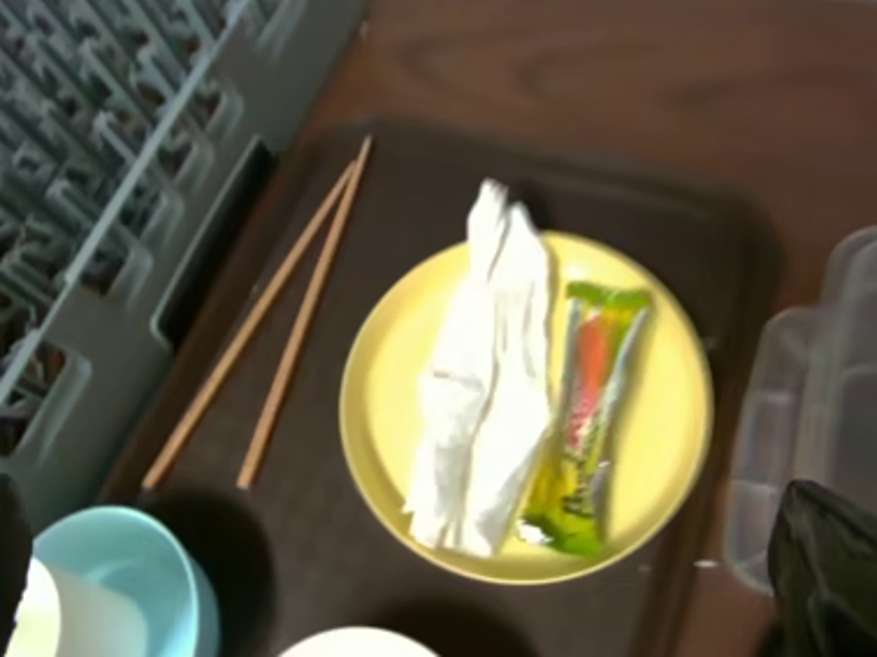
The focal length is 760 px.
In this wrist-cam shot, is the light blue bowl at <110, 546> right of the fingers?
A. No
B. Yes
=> A. No
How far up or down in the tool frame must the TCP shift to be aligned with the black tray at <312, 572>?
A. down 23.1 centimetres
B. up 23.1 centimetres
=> A. down 23.1 centimetres
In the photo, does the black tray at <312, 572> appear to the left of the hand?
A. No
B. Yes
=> B. Yes
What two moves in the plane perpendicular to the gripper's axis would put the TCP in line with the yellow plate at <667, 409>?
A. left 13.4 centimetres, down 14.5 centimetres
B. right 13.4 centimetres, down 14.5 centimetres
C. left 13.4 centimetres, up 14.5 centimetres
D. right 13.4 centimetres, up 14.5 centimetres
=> B. right 13.4 centimetres, down 14.5 centimetres
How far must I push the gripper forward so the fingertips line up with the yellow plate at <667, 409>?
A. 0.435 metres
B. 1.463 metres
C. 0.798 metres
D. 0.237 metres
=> D. 0.237 metres
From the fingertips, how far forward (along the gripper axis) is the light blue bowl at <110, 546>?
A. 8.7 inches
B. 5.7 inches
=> A. 8.7 inches
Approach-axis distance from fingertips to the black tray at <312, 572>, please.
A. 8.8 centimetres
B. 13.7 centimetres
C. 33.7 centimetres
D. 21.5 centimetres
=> D. 21.5 centimetres
